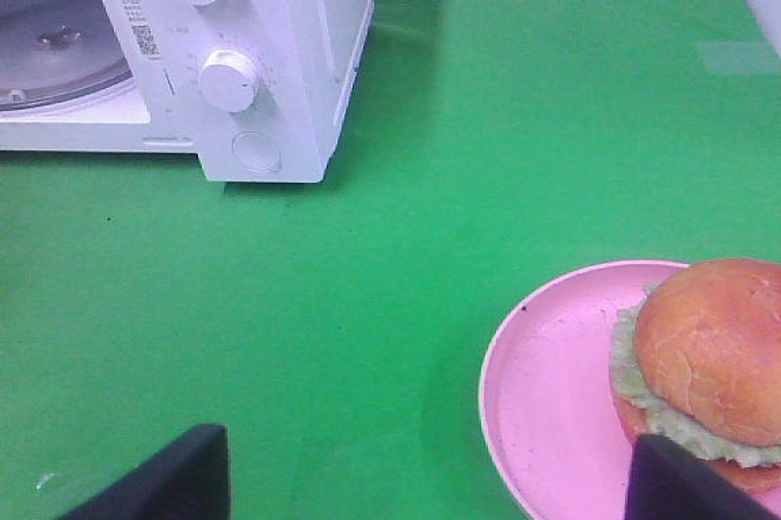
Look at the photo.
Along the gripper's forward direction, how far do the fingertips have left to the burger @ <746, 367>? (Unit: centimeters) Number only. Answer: 17.1
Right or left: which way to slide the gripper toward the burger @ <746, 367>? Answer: right
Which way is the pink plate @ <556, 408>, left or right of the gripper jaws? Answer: right
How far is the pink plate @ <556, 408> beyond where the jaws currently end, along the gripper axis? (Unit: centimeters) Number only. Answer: 24.6
